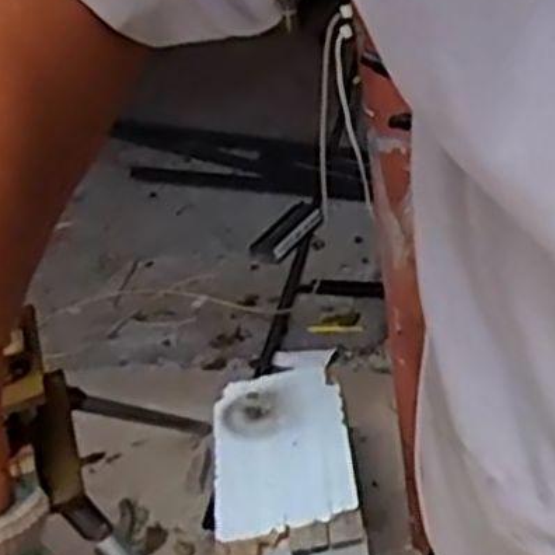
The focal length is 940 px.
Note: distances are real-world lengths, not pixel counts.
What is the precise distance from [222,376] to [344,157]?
2.103 ft

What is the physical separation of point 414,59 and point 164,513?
1505 millimetres

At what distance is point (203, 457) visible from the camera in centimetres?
171.5

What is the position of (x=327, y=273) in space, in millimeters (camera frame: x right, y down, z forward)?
(123, -10, 2305)

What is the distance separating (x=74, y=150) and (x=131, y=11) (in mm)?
44

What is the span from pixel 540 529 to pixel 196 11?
22.3 cm

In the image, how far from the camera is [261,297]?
2207mm

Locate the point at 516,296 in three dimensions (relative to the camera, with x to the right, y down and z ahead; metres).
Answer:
(0.084, 0.007, 0.328)

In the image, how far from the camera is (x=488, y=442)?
368 millimetres

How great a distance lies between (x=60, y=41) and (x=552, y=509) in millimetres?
236

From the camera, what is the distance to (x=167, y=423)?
1757mm

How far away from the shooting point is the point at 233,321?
2.116m

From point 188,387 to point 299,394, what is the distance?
22.32 inches

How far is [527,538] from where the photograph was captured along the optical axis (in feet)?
1.177

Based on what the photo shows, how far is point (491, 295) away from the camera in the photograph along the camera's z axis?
0.349 m

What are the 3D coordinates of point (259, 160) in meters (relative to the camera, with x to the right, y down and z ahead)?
(-0.050, -0.344, 2.764)

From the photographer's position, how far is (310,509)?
1275 mm

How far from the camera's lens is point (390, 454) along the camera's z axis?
1617mm
